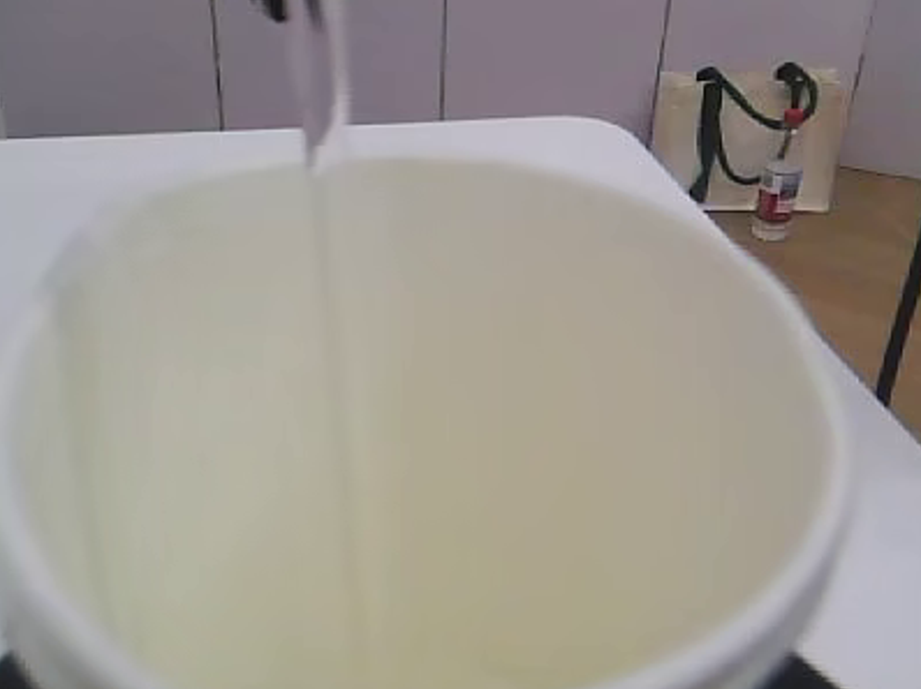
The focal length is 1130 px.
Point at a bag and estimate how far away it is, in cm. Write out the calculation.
Location: (718, 126)
Opposite edges: (653, 134), (841, 138)
Apparent size = √((841 − 653)² + (138 − 134)²) = 188 px
True size ≈ 36.0 cm
Depth = focal length × true size / apparent size = 1130 × 36.0 / 188 = 216.4 cm
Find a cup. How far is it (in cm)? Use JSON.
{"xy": [401, 352], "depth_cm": 12.3}
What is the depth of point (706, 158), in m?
2.211
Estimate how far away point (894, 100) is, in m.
2.247
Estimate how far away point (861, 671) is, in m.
0.230
